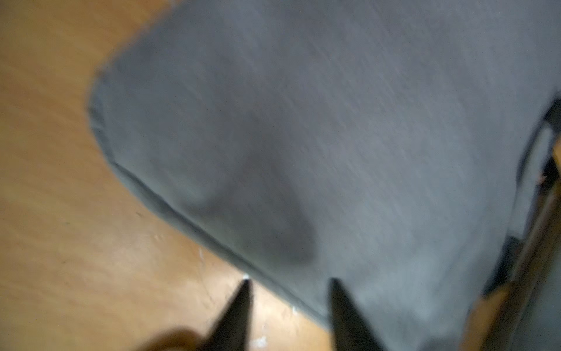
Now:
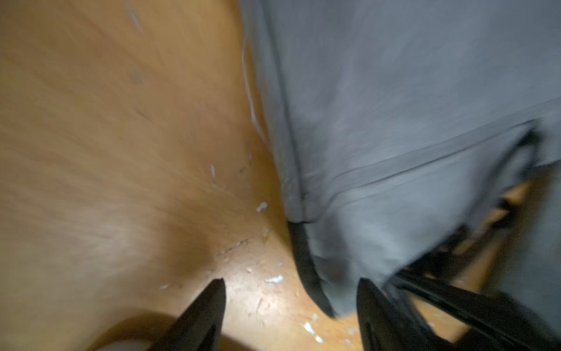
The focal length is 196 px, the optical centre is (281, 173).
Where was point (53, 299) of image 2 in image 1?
out of view
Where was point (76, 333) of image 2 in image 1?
out of view
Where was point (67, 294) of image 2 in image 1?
out of view
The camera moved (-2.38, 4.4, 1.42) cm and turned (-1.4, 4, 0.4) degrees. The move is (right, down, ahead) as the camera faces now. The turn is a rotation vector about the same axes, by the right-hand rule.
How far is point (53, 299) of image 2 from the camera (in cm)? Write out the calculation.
In image 1: out of view, so can't triangulate
Depth by eye ≈ 8.6 cm
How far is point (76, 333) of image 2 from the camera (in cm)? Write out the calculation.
In image 1: out of view, so can't triangulate
Depth by eye ≈ 9.1 cm
